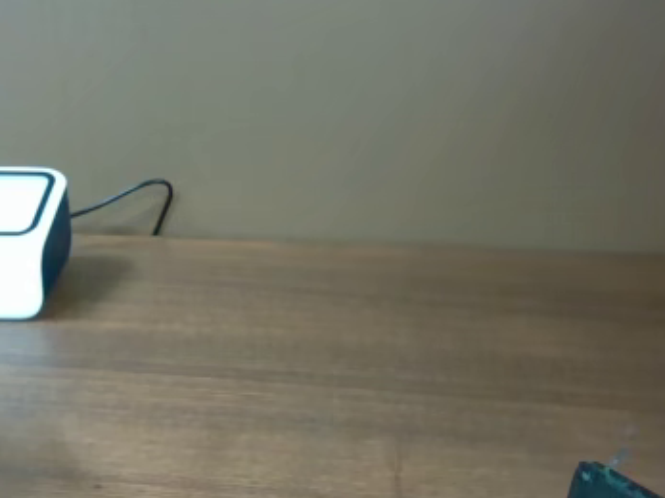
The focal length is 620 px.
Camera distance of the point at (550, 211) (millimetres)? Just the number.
643
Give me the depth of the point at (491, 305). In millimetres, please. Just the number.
536
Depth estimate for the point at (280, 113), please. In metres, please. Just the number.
0.588
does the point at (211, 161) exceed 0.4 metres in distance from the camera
yes
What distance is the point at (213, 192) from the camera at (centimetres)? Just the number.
61.7
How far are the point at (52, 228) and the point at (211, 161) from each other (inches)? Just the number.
7.0
